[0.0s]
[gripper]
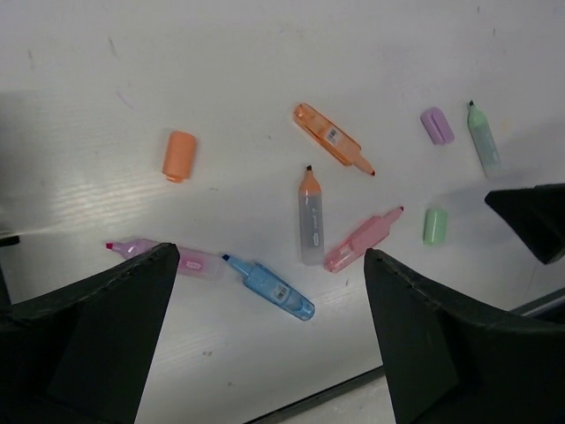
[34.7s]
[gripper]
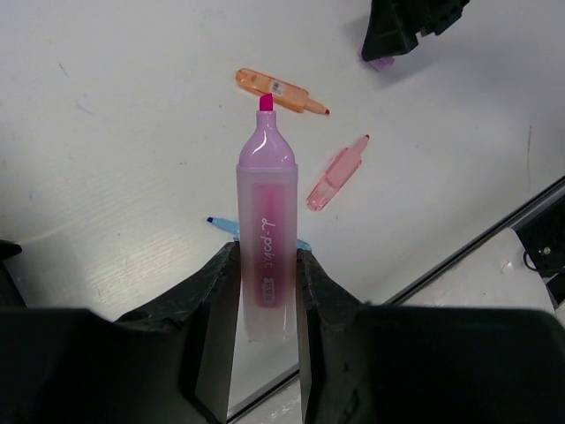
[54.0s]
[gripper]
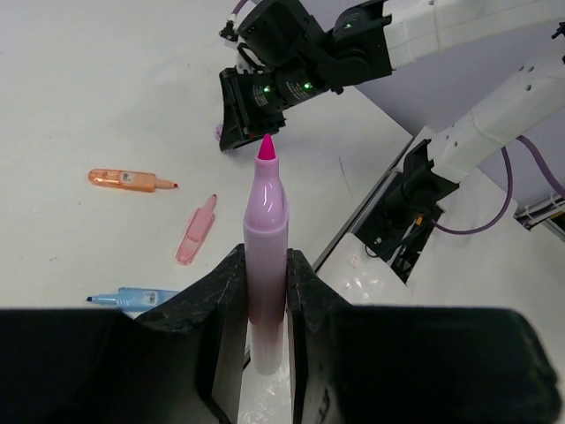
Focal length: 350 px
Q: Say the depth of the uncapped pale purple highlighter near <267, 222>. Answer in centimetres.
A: ~10.6 cm
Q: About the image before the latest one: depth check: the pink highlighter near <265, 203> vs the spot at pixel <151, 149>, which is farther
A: the spot at pixel <151, 149>
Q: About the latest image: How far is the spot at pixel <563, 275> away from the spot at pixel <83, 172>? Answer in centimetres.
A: ~92.0 cm
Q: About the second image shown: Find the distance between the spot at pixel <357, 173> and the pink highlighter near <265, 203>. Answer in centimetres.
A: ~29.7 cm
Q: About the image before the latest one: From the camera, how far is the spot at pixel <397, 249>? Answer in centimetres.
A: ~40.4 cm
